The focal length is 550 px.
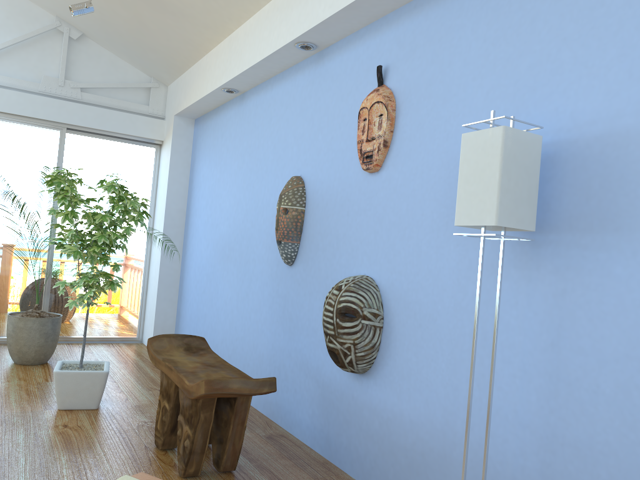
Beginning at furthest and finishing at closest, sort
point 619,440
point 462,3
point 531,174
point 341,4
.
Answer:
point 341,4
point 462,3
point 531,174
point 619,440

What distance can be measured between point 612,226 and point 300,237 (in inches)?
74.4

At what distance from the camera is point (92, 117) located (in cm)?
512

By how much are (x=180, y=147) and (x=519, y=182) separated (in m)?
4.09

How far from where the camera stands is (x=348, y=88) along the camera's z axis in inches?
115

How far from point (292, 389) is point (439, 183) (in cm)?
155

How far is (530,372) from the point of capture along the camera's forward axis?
1.79m

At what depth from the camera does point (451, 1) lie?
2279 millimetres

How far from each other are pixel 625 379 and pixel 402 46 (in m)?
1.69

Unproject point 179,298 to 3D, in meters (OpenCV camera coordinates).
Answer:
(-1.32, 0.55, 5.20)

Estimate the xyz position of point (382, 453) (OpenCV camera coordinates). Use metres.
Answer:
(0.27, 0.93, 2.41)

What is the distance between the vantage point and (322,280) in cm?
298

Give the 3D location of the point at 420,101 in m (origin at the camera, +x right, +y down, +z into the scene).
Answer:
(0.43, -0.60, 2.40)

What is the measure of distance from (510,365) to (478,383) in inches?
6.4

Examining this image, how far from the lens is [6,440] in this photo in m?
2.65

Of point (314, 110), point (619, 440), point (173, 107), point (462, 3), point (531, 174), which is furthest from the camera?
point (173, 107)

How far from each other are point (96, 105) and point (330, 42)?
3.02 metres

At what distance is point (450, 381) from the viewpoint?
2.09m

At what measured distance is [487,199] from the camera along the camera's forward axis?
1.68 metres

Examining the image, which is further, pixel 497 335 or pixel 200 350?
pixel 200 350

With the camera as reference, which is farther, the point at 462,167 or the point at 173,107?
the point at 173,107

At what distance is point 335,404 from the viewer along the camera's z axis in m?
2.75

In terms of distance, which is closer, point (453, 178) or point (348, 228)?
point (453, 178)
